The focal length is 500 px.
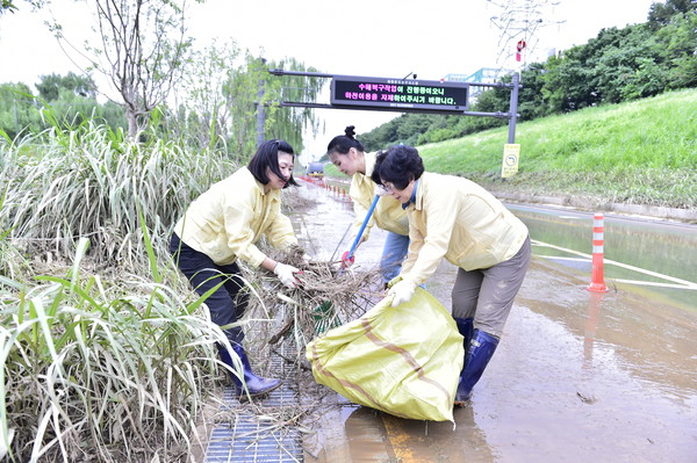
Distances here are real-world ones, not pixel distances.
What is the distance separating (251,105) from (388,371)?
37.3 ft

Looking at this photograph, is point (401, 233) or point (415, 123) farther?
point (415, 123)

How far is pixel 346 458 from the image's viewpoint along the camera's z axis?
2.30 meters

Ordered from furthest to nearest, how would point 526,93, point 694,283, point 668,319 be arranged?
1. point 526,93
2. point 694,283
3. point 668,319

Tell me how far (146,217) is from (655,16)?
45023 mm

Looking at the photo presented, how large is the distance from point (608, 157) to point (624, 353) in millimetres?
17192

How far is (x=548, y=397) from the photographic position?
9.73 feet

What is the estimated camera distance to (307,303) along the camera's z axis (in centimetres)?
297

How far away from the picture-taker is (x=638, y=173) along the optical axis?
16.1 metres

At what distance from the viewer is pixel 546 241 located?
9281 mm

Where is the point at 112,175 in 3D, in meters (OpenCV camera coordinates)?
(-1.90, -0.45, 4.03)

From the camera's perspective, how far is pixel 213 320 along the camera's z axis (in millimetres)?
2795

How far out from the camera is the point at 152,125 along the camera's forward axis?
466cm

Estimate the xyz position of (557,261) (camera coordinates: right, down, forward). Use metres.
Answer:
(3.06, 0.44, 7.35)

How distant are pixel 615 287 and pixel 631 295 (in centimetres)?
34

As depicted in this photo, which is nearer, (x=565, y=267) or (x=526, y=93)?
(x=565, y=267)

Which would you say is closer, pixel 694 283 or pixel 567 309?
pixel 567 309

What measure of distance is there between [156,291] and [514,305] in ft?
12.4

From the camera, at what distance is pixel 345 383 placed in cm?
256

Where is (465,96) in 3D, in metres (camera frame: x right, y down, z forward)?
(4.21, -4.86, 18.08)

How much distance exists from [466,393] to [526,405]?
36cm

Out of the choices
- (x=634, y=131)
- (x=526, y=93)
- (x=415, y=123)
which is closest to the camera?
(x=634, y=131)

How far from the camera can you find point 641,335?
4.11 metres
